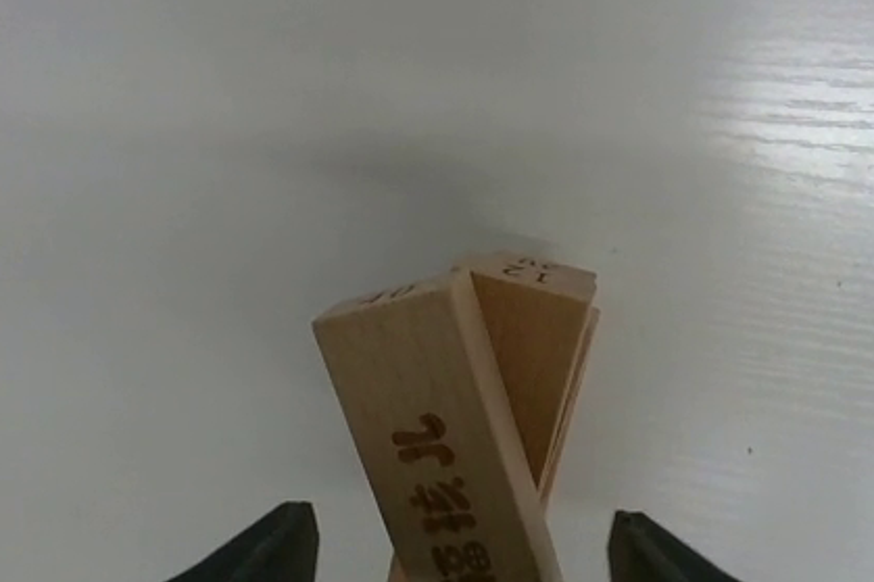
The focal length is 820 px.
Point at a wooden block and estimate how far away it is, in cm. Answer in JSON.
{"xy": [407, 353], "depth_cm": 12.6}
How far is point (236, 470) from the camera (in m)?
0.269
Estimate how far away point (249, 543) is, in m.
0.119
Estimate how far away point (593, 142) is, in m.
0.210
